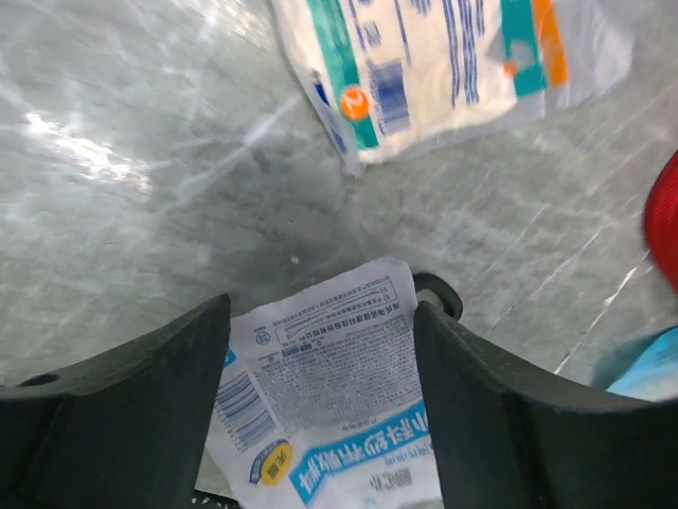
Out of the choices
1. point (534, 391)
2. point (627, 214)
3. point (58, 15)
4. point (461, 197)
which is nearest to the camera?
point (534, 391)

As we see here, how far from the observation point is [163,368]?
9.1 cm

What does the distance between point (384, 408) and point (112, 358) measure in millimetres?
106

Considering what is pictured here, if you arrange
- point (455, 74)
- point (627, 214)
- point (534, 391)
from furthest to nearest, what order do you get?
point (627, 214) → point (455, 74) → point (534, 391)

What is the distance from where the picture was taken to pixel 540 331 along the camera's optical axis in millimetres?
199

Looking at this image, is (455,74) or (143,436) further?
(455,74)

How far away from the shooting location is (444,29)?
0.137 metres

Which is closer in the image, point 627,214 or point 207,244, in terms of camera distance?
point 207,244

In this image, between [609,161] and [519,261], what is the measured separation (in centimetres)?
5.7

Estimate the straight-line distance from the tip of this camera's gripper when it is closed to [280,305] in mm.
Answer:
15

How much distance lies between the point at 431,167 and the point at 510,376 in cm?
9.9

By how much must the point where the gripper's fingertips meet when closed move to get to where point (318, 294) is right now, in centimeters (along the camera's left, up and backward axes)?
(0.1, 0.4, 0.0)

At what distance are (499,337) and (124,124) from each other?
17.7 centimetres

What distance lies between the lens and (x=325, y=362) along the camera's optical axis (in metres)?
0.155

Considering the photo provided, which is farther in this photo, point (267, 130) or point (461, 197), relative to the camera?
point (461, 197)

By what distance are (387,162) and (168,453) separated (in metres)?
0.116

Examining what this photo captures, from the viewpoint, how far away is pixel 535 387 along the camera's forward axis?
2.88 inches

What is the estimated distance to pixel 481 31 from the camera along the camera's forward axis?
14.2 cm

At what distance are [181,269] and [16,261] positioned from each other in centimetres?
5.3

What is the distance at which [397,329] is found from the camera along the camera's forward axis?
0.152 m

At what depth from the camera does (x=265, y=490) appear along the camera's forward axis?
0.165m

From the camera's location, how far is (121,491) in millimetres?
77

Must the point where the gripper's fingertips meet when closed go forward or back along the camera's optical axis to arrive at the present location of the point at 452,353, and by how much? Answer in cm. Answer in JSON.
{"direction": "back", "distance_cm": 5.3}

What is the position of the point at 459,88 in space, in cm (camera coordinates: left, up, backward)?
(-4.3, 6.0, -14.6)

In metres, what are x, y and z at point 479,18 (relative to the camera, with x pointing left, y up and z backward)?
(-0.049, 0.082, -0.140)

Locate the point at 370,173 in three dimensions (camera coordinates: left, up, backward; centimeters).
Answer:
(-1.2, 3.1, -15.6)

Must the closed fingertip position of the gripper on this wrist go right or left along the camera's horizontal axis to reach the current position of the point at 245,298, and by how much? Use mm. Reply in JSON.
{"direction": "left", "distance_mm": 30}
